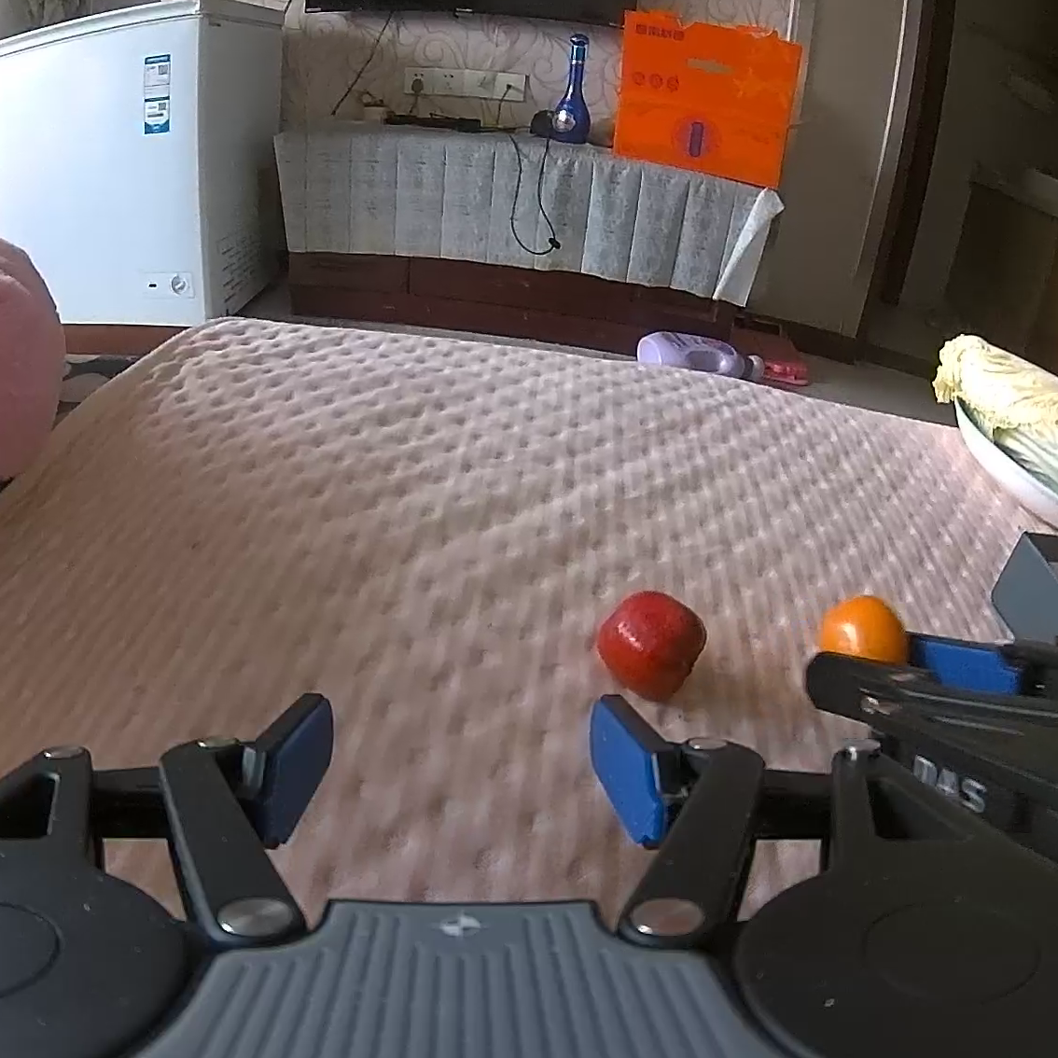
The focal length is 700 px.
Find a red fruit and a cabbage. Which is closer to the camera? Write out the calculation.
Red fruit: at (648, 641), depth ~ 21.7 cm
Cabbage: at (1032, 401), depth ~ 36.3 cm
Depths: 21.7 < 36.3
Closer to the camera: red fruit
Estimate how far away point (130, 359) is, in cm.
42.1
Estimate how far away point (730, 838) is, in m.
0.073
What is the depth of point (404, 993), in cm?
5.1
